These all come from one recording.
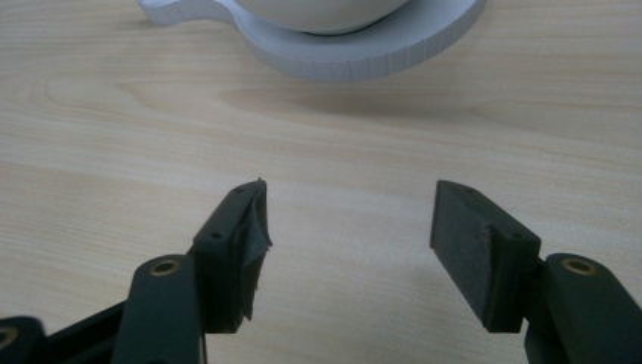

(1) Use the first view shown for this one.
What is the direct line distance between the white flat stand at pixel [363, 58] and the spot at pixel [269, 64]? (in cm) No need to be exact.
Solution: The white flat stand at pixel [363, 58] and the spot at pixel [269, 64] are 6cm apart.
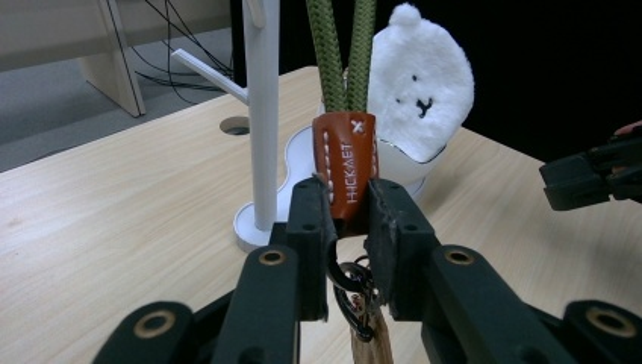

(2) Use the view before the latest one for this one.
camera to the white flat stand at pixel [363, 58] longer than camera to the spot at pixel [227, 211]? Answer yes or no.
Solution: Yes
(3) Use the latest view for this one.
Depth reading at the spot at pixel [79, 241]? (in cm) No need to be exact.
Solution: From the look of it, the spot at pixel [79, 241] is 28cm from the camera.
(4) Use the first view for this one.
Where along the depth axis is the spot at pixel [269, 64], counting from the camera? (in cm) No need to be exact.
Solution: The depth of the spot at pixel [269, 64] is 20cm.
